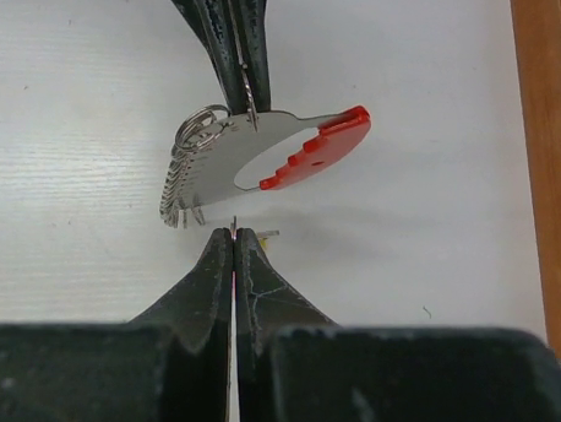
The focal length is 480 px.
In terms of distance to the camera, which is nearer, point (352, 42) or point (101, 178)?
point (101, 178)

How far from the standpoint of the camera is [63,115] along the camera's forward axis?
0.309 metres

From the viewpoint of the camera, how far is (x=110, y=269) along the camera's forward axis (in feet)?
0.978

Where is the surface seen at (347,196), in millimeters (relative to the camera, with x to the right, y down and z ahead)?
(46, -10, 337)

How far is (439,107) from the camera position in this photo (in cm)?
36.3

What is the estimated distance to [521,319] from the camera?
1.132ft

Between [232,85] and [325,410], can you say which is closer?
[325,410]

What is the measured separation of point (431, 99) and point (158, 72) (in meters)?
0.203

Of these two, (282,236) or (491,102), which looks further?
(491,102)

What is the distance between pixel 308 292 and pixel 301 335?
290 millimetres

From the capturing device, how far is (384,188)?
34.3 centimetres

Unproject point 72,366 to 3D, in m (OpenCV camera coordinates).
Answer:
(-0.014, 0.010, 0.031)

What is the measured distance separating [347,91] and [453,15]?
116 millimetres

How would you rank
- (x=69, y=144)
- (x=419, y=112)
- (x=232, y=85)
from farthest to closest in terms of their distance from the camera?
1. (x=419, y=112)
2. (x=69, y=144)
3. (x=232, y=85)

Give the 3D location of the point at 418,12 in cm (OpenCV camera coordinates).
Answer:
(10.8, -15.6, 37.6)

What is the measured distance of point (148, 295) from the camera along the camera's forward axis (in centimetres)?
30.0

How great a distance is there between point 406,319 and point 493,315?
0.063 metres

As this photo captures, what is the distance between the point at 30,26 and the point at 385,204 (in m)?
0.280

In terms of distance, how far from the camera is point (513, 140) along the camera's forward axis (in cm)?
37.1

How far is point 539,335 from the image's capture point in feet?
1.133

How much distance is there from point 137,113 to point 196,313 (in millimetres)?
266

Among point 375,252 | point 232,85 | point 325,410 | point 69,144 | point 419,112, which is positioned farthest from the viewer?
point 419,112

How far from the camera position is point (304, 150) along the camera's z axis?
0.208 metres
